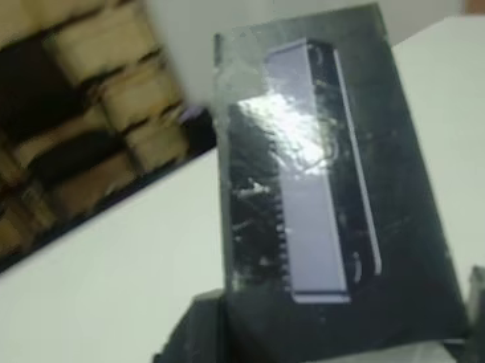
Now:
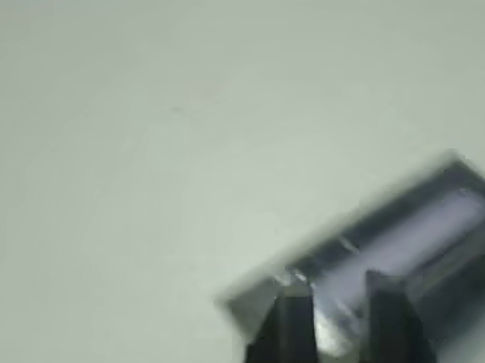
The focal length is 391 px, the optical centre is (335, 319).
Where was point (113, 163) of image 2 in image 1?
hidden
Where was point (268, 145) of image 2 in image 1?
hidden
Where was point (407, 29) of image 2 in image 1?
[467, 183]
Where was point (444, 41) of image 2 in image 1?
out of view
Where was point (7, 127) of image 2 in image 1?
hidden
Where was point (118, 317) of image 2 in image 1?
out of view
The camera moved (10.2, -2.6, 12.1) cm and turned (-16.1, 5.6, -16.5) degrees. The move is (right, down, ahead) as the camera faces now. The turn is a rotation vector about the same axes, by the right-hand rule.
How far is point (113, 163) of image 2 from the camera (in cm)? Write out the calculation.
In image 1: hidden, so can't triangulate
Depth ~ 18.4 cm
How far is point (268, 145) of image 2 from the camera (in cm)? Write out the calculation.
In image 1: hidden, so can't triangulate
Depth ~ 19.1 cm
